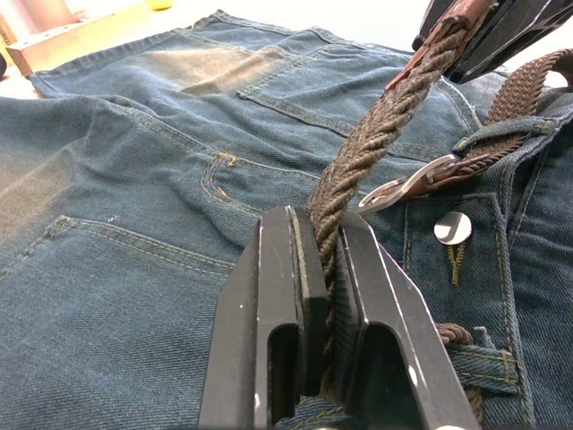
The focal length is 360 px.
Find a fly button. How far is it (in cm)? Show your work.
Position in the image: (453, 227)
Endpoints: (438, 241), (468, 216)
Span in pixels = √((468 - 438)² + (241 - 216)²) = 39 px
True span ≈ 1.8 cm
Distance = focal length · true span / span in pixels = 360 · 1.8 / 39 = 16.6 cm
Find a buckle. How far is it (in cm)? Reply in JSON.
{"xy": [417, 184], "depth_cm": 17.5}
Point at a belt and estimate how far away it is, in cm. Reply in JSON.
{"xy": [367, 148], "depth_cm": 7.7}
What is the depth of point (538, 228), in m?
0.17
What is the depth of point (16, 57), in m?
0.42
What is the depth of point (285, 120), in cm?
29.1
